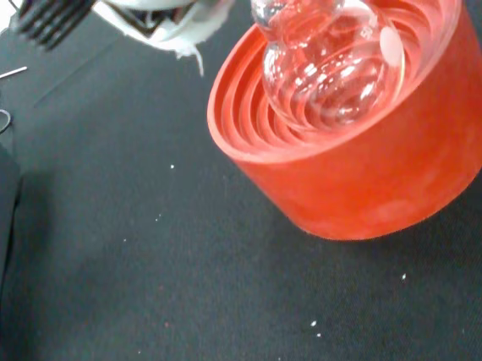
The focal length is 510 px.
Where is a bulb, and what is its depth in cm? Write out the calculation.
Location: (333, 58)
Edge pixels: (263, 65), (403, 65)
Span in the image = 403 - 263 = 140 px
Physical span ≈ 4.7 cm
Distance from the camera = focal length * physical span / span in the image = 510 * 4.7 / 140 = 17.1 cm
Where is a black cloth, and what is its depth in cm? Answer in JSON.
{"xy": [161, 285], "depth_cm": 23.2}
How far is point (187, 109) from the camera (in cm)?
30.6
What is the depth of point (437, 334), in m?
0.15
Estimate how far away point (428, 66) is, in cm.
14.4
